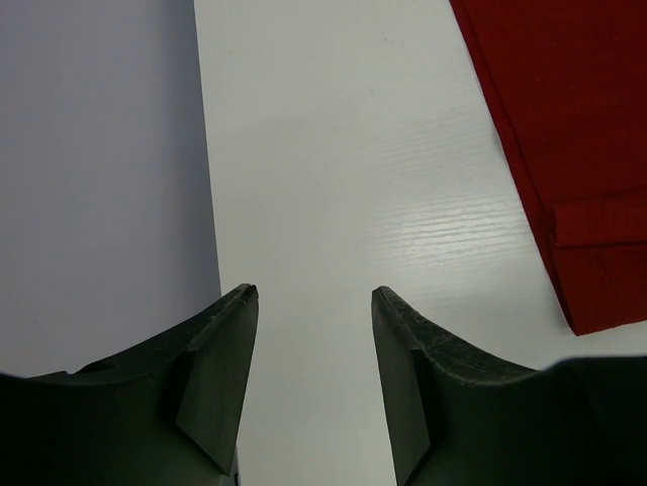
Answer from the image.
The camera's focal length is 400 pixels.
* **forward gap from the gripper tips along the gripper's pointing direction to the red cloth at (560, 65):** 6.8 inches.
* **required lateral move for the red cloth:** Right.
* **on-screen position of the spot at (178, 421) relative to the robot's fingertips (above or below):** Below.
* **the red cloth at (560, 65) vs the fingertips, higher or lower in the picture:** Higher.
